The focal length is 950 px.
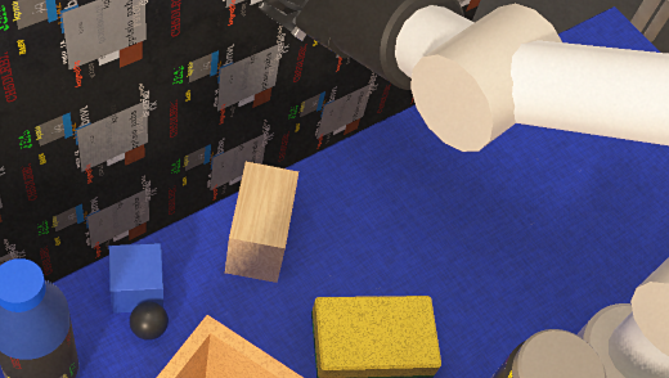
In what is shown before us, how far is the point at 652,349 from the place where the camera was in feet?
2.262

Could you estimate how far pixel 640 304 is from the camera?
2.153 ft

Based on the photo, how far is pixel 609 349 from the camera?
742mm

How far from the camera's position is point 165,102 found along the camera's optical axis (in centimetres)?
95.5

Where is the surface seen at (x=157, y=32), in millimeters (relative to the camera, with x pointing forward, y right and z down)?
(862, -160, -141)

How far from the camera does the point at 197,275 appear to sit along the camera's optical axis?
760 mm

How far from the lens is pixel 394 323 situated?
73.6 centimetres

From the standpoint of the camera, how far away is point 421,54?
0.640 m

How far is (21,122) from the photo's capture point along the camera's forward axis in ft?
2.767

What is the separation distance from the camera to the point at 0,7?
0.724 metres
